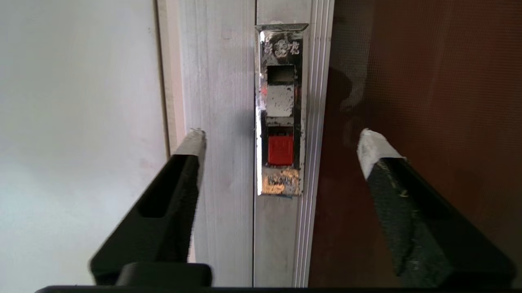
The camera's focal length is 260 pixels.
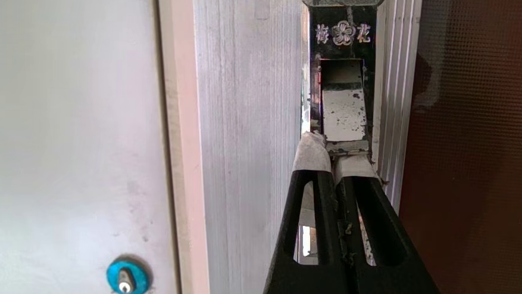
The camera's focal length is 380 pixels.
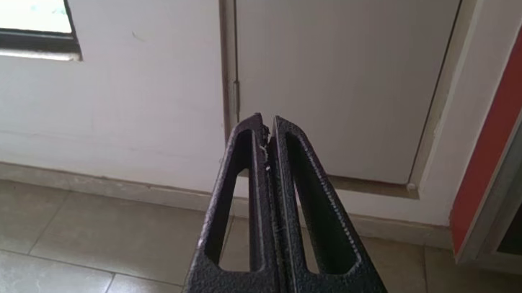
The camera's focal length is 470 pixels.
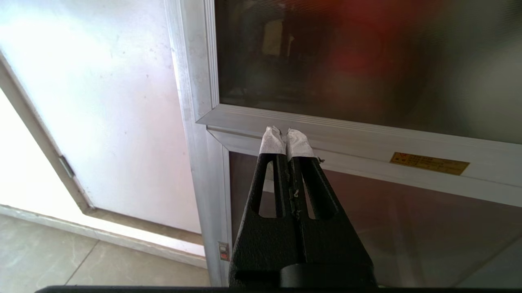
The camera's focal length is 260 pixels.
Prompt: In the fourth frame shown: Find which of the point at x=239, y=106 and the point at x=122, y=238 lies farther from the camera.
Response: The point at x=122, y=238.

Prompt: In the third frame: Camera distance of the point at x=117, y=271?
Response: 1341 millimeters.

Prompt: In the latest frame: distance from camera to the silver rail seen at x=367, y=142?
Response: 323 millimeters.

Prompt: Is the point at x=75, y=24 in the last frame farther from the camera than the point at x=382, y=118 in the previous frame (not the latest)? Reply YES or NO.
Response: NO.

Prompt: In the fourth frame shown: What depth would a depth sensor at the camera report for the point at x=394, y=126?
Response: 322 millimeters.

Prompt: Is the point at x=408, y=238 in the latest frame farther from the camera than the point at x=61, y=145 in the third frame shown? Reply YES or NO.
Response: NO.

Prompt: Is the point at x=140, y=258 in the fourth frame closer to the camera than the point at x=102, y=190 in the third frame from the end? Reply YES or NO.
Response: NO.

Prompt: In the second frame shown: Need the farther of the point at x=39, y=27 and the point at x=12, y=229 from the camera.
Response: The point at x=12, y=229.

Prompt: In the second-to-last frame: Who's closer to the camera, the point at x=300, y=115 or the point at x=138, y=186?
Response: The point at x=300, y=115.

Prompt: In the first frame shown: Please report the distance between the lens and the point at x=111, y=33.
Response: 307 millimeters.

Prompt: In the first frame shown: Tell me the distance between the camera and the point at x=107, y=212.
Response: 399 millimeters.

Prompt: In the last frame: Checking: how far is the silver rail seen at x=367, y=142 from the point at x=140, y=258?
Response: 1144 millimeters.

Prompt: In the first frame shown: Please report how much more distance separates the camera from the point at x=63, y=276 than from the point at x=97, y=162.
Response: 78 millimeters.

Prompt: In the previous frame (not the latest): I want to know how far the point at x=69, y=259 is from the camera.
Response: 1369 millimeters.

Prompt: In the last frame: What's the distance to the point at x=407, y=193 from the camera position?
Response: 358 millimeters.

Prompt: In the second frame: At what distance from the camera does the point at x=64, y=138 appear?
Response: 377 millimeters.

